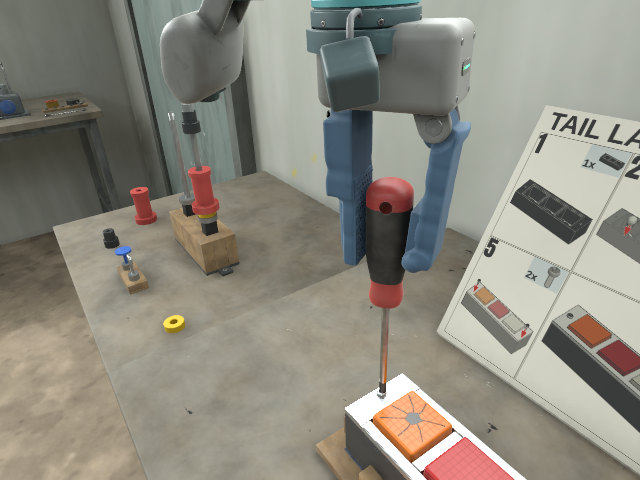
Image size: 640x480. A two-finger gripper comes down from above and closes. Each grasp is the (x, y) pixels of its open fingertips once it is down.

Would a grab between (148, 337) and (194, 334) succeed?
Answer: No

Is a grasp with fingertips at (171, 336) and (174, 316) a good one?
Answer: Yes

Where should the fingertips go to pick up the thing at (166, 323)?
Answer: [[157, 331], [191, 321]]

